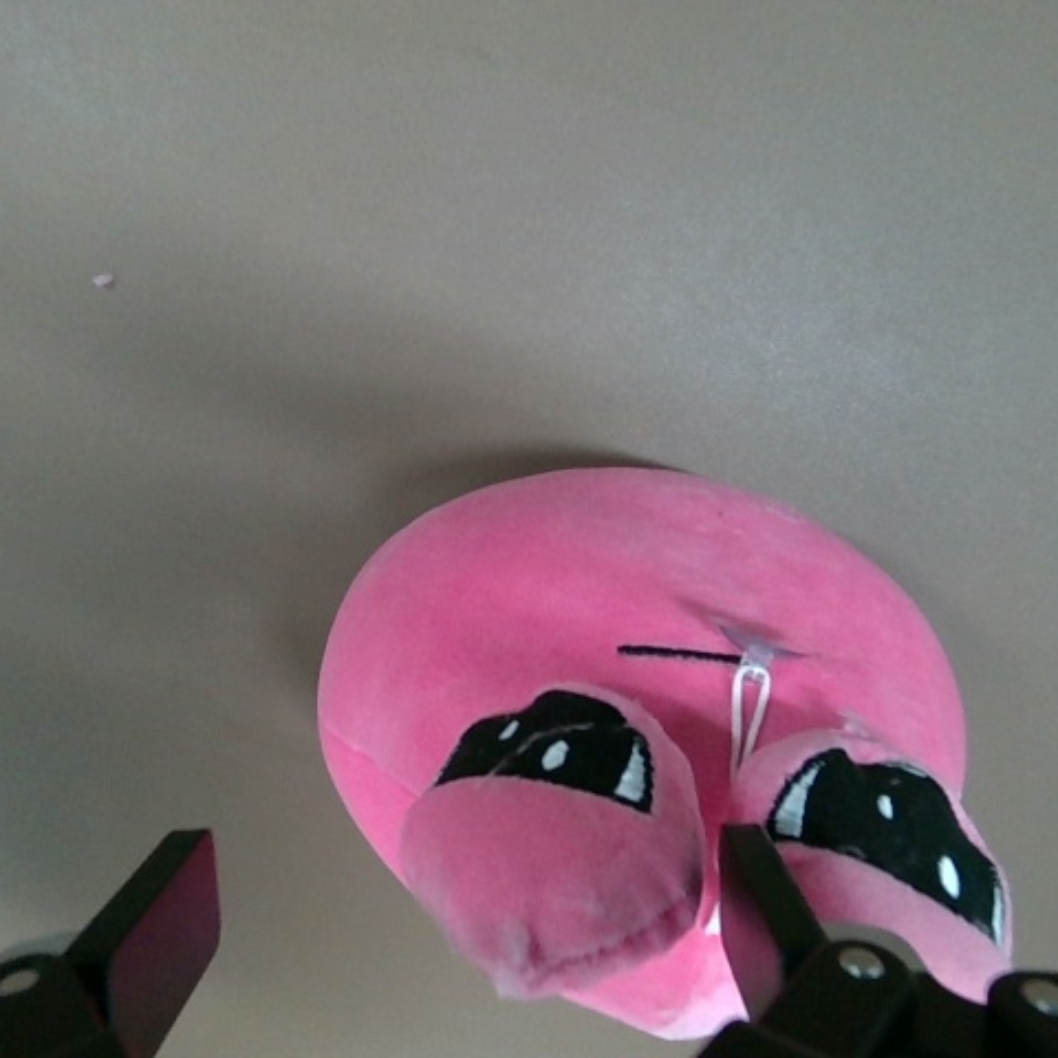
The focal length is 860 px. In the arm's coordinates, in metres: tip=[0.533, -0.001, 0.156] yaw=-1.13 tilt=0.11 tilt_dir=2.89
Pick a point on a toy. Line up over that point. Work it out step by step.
Toy: pixel (591, 666)
Where the gripper would land: (469, 843)
Gap right in the image ≈ 0.024 m
Gap up in the image ≈ 0.025 m
Image right, in the arm's axes = (cos(yaw), sin(yaw)) = (cos(-1.13), sin(-1.13)) = (0.427, -0.904)
Image up, in the arm's axes = (-sin(yaw), cos(yaw)) = (0.904, 0.427)
Move = gap right × image right + gap up × image up = 0.024 × (0.427, -0.904) + 0.025 × (0.904, 0.427) = (0.033, -0.011) m
Target = tip + move = (0.533, -0.001) + (0.033, -0.011) = (0.566, -0.012) m
Length of the move = √(0.033² + (-0.011)²) = 0.035 m
Lined up already (within 0.02 m)? 0.035 ≥ 0.02, so no
